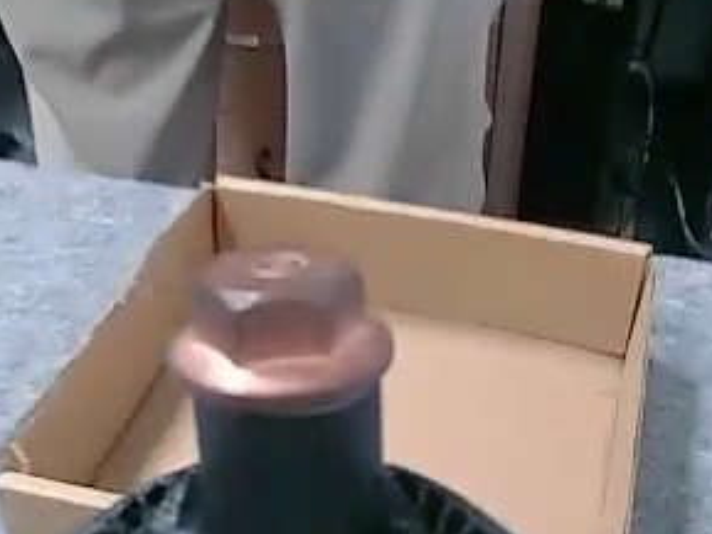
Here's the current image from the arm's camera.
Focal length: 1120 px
(1) Which one is closer up, pixel <60, 345> or pixel <282, 463>?
Solution: pixel <282, 463>
(2) Report the depth value at pixel <447, 414>.
Solution: approx. 345 mm
(3) Let me check the distance from pixel <119, 402> to pixel <60, 345>.
Solution: approx. 57 mm
(4) If I'm looking through this camera, how far away is pixel <119, 402>?
Solution: approx. 330 mm
(5) What's the camera's distance to pixel <3, 264>?
Solution: approx. 416 mm
(6) Out of pixel <476, 429> and pixel <55, 296>, which one is the farther away?
Solution: pixel <55, 296>
(7) Give me the direct distance from pixel <3, 264> to pixel <282, 463>.
Solution: approx. 330 mm
